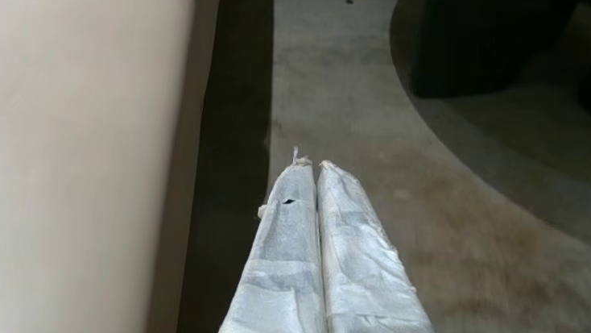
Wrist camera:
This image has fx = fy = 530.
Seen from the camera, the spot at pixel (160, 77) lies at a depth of 45.4cm.
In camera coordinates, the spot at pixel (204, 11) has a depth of 65.0cm.
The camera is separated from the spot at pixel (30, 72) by 42.8cm.
